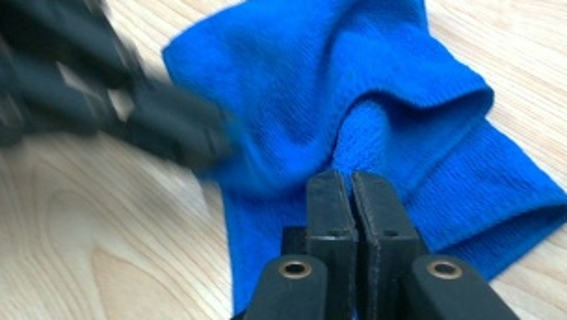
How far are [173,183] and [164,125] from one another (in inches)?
2.43

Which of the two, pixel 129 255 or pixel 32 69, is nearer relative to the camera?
pixel 32 69

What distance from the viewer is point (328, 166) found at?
153mm

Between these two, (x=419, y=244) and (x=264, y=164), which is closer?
(x=419, y=244)

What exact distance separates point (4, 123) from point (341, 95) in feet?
0.351

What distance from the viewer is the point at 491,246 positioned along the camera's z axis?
133 mm

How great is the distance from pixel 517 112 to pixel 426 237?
3.71 inches

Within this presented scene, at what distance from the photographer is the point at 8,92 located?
0.117 metres

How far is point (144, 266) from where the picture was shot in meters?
0.163

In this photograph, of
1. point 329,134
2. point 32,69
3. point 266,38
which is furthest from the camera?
point 266,38

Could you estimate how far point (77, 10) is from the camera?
13.5cm

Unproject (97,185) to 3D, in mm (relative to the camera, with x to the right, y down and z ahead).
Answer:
(-87, 12, 195)

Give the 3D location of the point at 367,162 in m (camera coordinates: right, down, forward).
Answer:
(0.028, 0.001, 0.132)

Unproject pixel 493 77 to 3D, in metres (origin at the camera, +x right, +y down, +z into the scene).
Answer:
(0.107, -0.042, 0.200)

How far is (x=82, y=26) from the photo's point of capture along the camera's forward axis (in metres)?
0.132

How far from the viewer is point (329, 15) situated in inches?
6.82

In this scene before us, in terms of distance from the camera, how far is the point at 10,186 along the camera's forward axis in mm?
203

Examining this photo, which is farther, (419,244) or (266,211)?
(266,211)

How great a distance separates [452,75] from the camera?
0.530ft

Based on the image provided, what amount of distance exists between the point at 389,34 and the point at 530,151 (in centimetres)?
8.0

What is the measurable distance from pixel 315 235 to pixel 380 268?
1.3 centimetres

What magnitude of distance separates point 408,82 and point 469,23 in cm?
10.7

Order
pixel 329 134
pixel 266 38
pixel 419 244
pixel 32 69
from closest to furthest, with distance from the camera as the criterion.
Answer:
pixel 419 244 < pixel 32 69 < pixel 329 134 < pixel 266 38
